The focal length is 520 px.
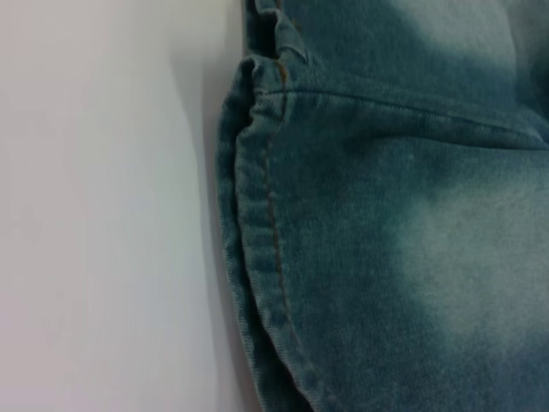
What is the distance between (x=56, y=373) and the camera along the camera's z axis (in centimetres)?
15.1

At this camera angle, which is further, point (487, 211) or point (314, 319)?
point (487, 211)

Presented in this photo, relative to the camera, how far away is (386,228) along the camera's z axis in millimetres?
228

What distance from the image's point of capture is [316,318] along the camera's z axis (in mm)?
201

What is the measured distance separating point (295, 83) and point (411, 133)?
6.6 centimetres

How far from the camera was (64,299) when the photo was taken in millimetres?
157

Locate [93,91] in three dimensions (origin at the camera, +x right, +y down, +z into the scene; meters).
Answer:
(-0.059, -0.039, 0.177)

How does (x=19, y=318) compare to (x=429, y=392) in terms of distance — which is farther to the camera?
(x=429, y=392)

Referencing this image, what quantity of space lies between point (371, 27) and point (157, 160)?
0.141 meters

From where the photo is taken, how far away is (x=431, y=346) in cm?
23.4

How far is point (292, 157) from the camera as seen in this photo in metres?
0.210

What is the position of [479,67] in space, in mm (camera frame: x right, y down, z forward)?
(125, -84, 313)

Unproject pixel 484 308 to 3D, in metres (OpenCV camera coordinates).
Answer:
(0.106, 0.050, 0.261)

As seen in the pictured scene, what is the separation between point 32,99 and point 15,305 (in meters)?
0.064

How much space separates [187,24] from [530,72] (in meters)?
0.242

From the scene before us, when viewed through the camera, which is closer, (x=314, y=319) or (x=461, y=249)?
(x=314, y=319)

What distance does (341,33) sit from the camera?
0.250 metres

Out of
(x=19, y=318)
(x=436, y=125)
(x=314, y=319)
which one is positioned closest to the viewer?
(x=19, y=318)

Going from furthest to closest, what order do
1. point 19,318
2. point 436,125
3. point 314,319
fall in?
1. point 436,125
2. point 314,319
3. point 19,318

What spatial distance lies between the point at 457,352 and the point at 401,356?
1.48 inches

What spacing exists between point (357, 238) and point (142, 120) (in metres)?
0.098

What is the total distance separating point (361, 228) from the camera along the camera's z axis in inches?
8.65

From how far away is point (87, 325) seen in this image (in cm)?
15.8
